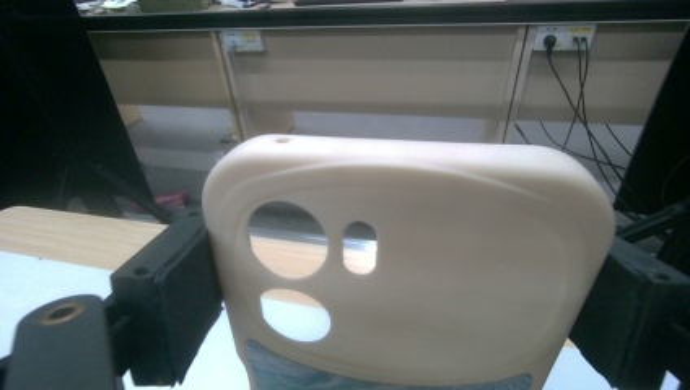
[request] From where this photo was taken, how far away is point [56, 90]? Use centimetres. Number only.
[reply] 115.8
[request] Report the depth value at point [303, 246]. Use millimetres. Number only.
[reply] 417
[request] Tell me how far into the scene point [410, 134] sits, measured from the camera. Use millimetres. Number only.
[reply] 1614
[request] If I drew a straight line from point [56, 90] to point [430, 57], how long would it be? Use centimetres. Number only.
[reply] 129.6
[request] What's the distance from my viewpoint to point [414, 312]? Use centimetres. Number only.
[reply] 7.7
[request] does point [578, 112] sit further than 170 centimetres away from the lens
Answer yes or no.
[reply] no
